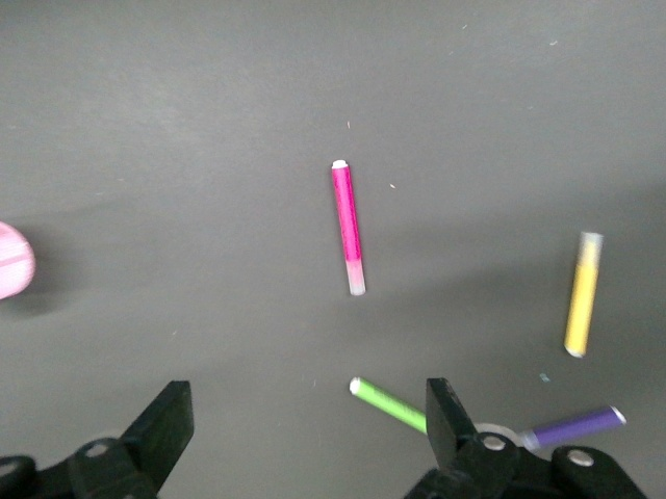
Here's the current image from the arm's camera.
**Question:** Would a gripper entering from the left border of the photo reach the pink cup sooner than one entering from the right border?
**Answer:** yes

**Question:** For the longest reach from an image edge to the pink cup, should the arm enter from the right or left edge?
**Answer:** right

